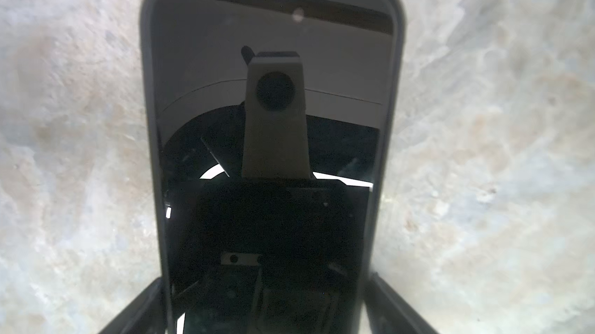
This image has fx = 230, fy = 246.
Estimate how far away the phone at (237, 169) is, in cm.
8.4
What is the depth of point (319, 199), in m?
0.08
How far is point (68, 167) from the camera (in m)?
0.09
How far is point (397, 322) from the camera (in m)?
0.07
